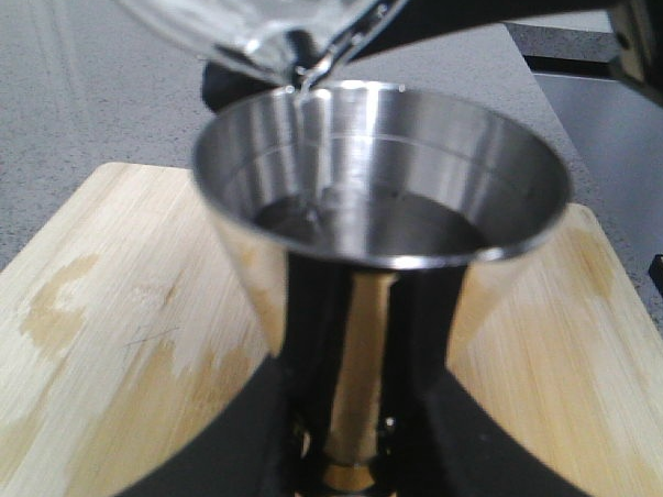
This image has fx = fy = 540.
(1) Is the jigger at (379, 229) within a radius of 2.3 cm around the gripper fingertips? Return a boolean.
Solution: False
